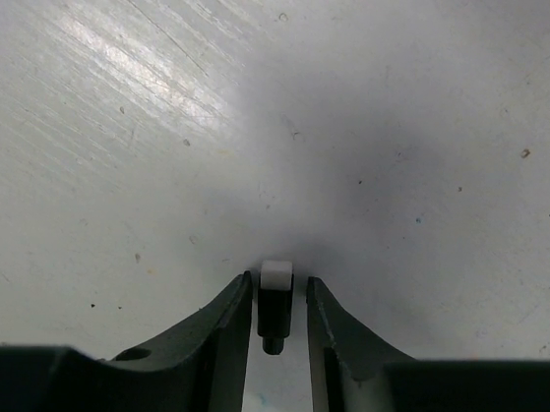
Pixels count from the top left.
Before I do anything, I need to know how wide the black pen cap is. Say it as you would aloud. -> Thirteen millimetres.
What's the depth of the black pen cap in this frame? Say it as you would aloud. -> One hundred forty-five millimetres.
